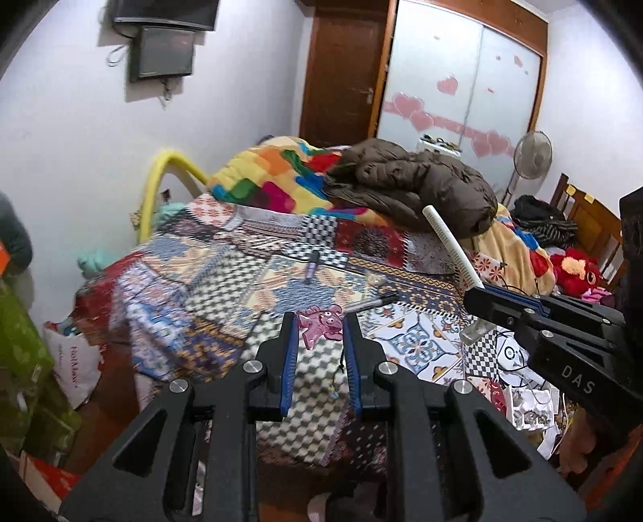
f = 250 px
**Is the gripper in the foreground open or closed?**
The gripper is open, with a clear gap between its jaws.

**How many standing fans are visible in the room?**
There is one standing fan visible.

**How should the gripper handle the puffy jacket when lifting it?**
It should grasp a thick fold of the fabric firmly and lift slowly so that the jacket does not snag or drag other items.

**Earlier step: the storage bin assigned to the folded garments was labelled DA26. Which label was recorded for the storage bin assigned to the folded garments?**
Bin label DA26.

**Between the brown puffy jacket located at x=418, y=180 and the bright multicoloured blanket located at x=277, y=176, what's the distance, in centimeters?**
47.7

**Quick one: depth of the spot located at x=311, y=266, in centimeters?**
56.5

